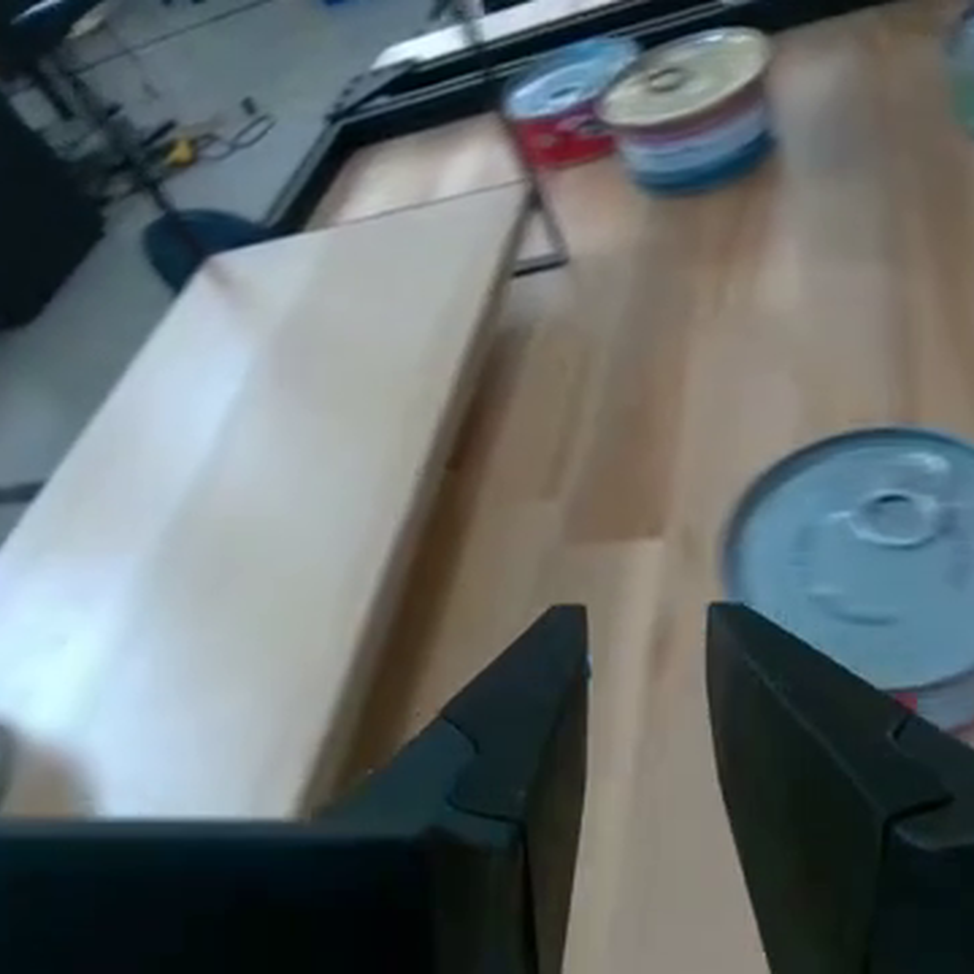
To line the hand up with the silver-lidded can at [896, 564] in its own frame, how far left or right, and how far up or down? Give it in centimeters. 7.5 centimeters to the right, 4.1 centimeters down
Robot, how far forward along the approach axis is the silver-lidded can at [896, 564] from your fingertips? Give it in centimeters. approx. 11.6 centimeters
